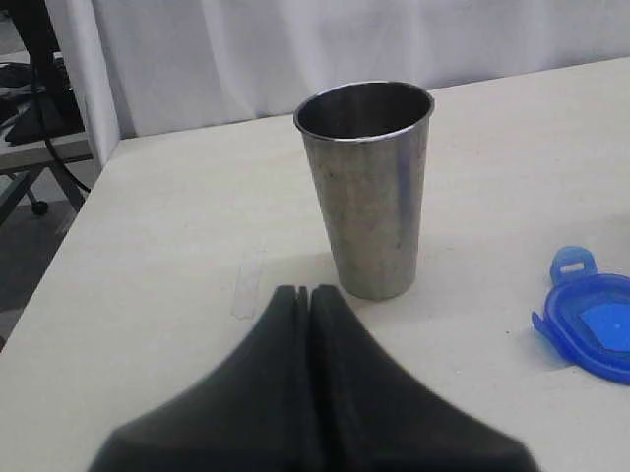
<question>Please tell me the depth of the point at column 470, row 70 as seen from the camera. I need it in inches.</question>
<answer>26.1 in</answer>
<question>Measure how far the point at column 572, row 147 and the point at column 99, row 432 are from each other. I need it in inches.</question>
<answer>18.9 in</answer>
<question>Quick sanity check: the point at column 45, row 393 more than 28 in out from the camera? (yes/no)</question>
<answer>no</answer>
